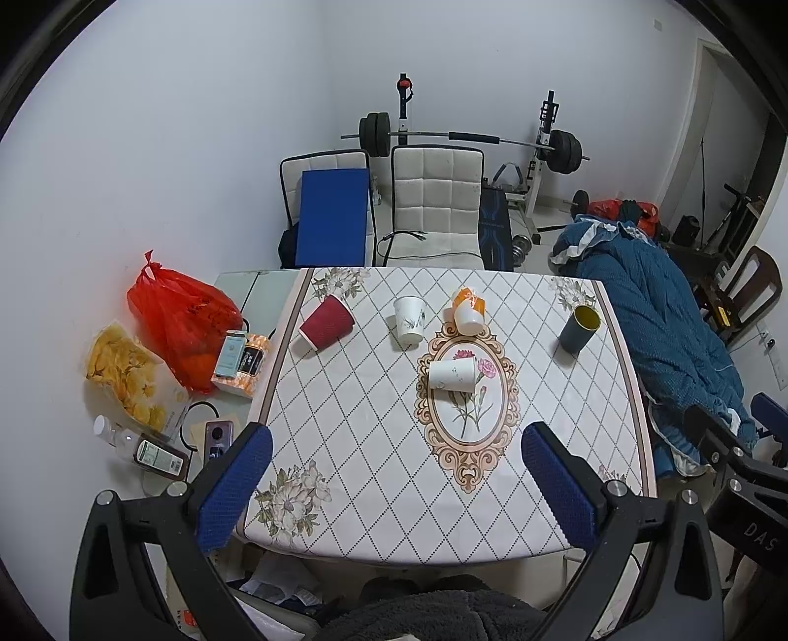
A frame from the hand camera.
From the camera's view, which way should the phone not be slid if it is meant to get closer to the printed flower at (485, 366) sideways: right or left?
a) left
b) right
a)
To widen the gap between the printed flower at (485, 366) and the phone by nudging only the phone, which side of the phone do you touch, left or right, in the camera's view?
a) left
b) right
b)
